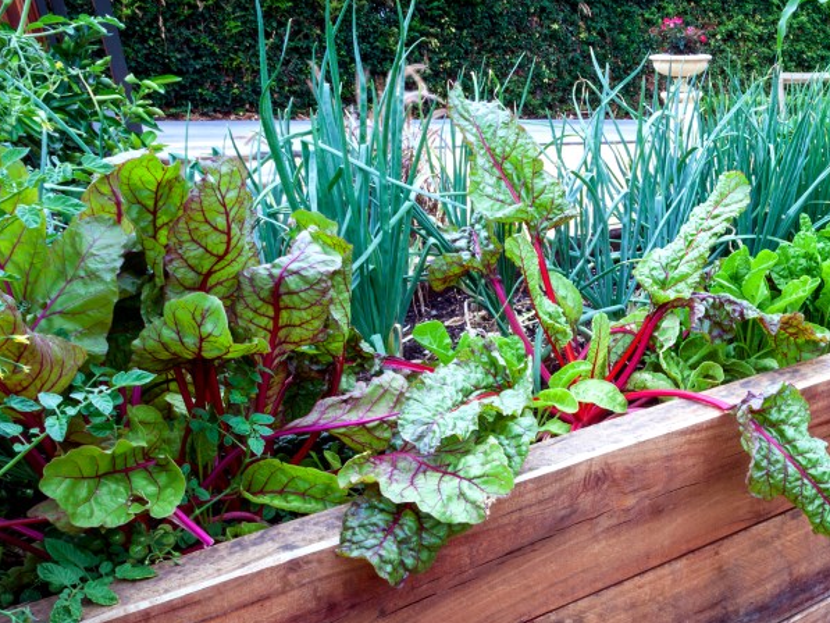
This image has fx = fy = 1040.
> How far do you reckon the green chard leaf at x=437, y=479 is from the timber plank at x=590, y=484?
22.7 cm
